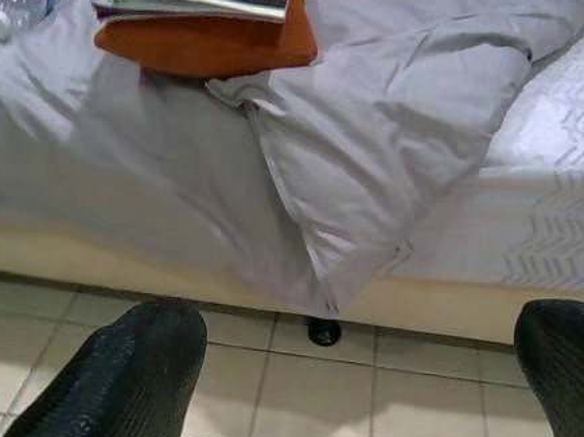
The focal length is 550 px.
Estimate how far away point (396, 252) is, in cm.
65.5
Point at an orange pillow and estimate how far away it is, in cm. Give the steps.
Pixel: (198, 47)
Edge pixels: (135, 61), (308, 18)
Span in pixels = √((308 - 135)² + (61 - 18)²) = 178 px
True span ≈ 19.6 cm
Distance = focal length · true span / span in pixels = 550 · 19.6 / 178 = 60.6 cm
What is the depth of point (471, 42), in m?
0.668
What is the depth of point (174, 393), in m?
0.086
